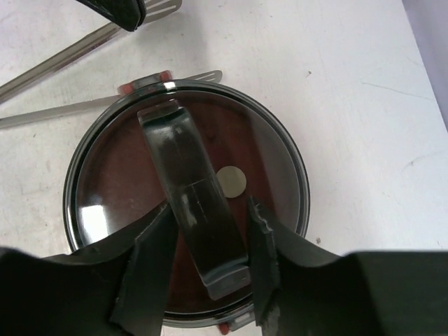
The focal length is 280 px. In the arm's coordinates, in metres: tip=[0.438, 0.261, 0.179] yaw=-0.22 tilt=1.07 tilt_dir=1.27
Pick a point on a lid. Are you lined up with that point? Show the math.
Lid: pixel (114, 188)
Going straight down, the gripper lands at: (212, 202)
Gap right in the picture ~ -0.054 m
Gap up in the picture ~ 0.007 m
Picture right, in the arm's axes = (cos(yaw), sin(yaw)) = (cos(-0.22), sin(-0.22)) = (0.976, -0.218)
Picture up, in the arm's axes = (-sin(yaw), cos(yaw)) = (0.218, 0.976)
Move = gap right * picture right + gap up * picture up = -0.054 * (0.976, -0.218) + 0.007 * (0.218, 0.976) = (-0.051, 0.019) m
New position = tip + move = (0.438, 0.261) + (-0.051, 0.019) = (0.387, 0.280) m
Distance to move = sqrt((-0.051)**2 + 0.019**2) = 0.054 m
Lined up (within 0.02 m)? 0.054 >= 0.02, so no
